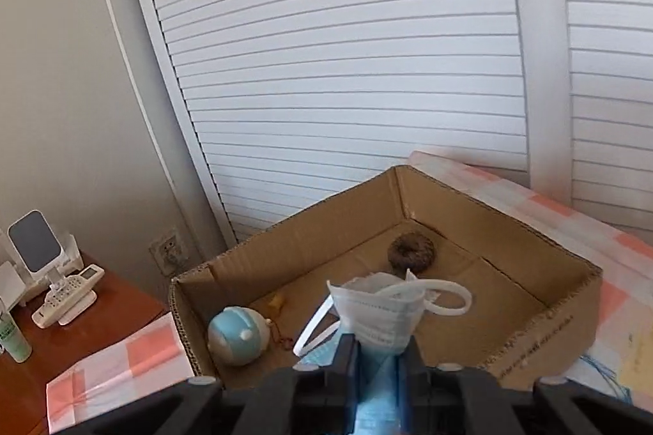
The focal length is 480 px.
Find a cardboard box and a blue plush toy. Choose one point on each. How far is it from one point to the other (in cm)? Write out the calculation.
Cardboard box: pixel (542, 333), depth: about 26.7 cm
Blue plush toy: pixel (237, 333), depth: about 34.3 cm
Offset in the image plane: about 20.5 cm
Depth offset = 34.3 - 26.7 = 7.6 cm
Total distance = sqrt(offset in the image plane^2 + depth offset^2) = sqrt(20.5^2 + 7.6^2) = 21.9 cm
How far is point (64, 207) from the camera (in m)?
0.796
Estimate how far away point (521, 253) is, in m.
0.360
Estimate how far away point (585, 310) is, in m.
0.290
